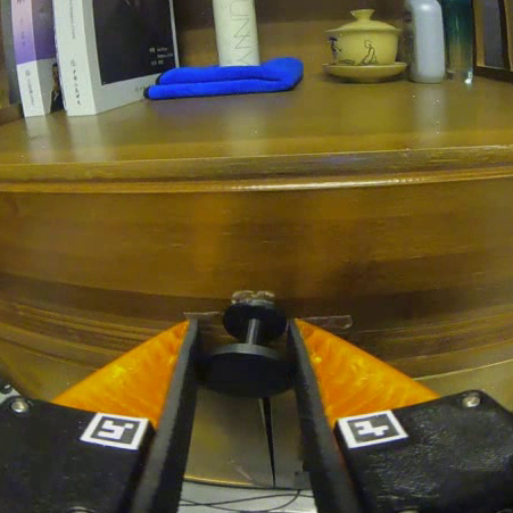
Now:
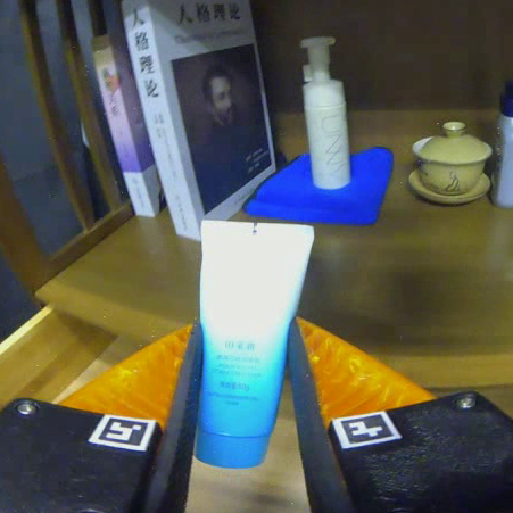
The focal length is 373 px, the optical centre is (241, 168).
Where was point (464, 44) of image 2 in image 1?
out of view
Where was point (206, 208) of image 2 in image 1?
[104, 80]
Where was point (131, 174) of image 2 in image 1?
[25, 65]
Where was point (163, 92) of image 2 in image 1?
out of view
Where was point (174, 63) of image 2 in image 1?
out of view
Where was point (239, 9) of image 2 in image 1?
out of view
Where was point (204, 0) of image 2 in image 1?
out of view
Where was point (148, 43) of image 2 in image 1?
out of view
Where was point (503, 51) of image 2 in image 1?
out of view
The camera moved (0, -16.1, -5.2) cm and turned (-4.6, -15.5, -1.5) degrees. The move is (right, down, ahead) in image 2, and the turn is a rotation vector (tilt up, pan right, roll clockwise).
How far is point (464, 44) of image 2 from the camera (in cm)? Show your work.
Same point in image 1: out of view, so can't triangulate
Depth ≈ 37.0 cm
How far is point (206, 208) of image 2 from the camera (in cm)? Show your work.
Same point in image 1: (104, 80)
Lens distortion: too large to triangulate
Depth ≈ 36.7 cm
